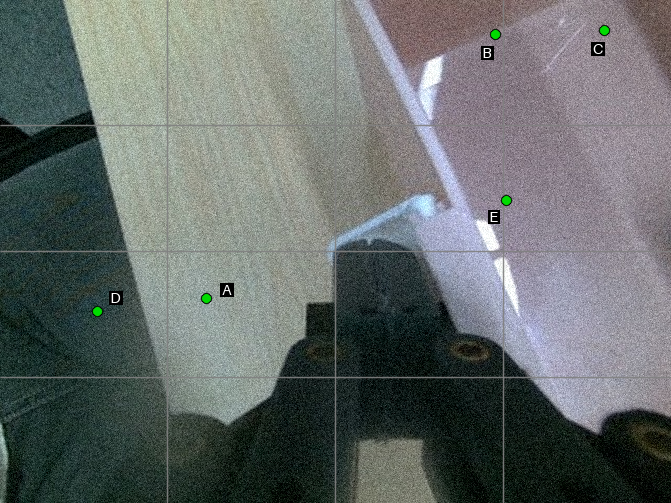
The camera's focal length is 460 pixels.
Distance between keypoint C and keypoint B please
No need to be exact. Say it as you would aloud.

forty-seven millimetres

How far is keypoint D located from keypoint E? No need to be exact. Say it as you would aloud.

two hundred seventy-six millimetres

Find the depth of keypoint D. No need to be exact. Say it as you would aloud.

three hundred seventeen millimetres

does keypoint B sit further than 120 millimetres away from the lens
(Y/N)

Y

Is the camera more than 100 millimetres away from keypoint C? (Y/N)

Y

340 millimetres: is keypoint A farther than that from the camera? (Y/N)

N

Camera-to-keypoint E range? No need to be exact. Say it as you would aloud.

two hundred three millimetres

